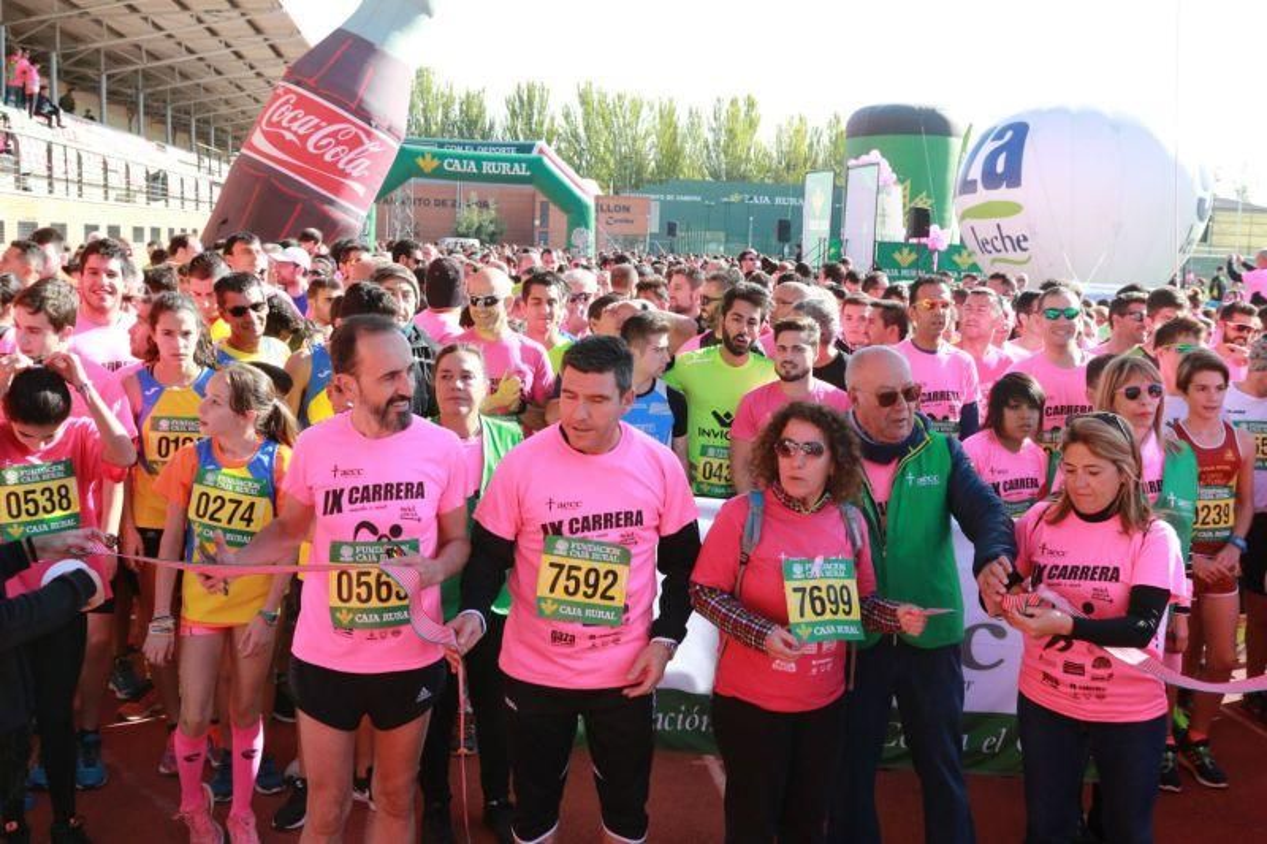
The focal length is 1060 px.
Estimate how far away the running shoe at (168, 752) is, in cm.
462.5
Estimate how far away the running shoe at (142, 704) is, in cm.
531.6
